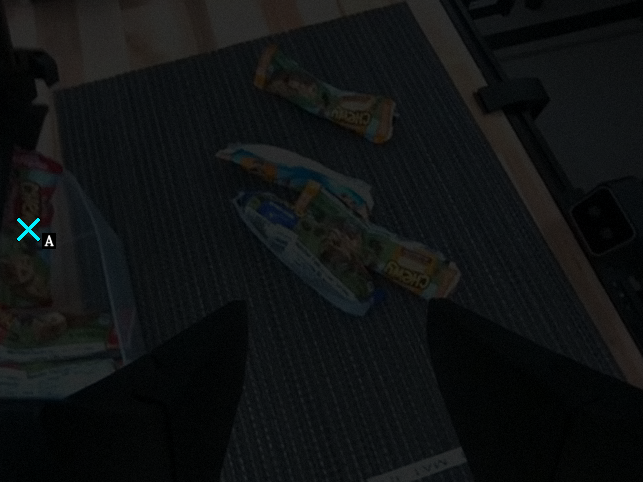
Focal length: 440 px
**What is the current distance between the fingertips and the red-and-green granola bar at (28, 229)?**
I'd put it at 25.5 cm.

